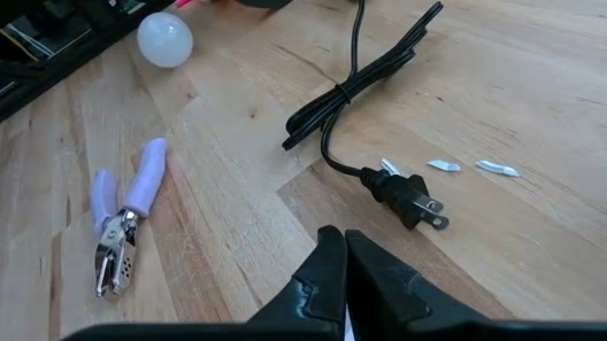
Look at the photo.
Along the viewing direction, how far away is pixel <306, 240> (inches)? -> Around 8.1 in
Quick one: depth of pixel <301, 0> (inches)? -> Around 16.6 in
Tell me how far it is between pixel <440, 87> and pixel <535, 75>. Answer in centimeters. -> Around 5.3 cm
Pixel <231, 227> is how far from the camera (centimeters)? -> Around 23.5 cm
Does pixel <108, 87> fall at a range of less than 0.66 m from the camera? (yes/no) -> Yes
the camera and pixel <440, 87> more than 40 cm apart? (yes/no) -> No
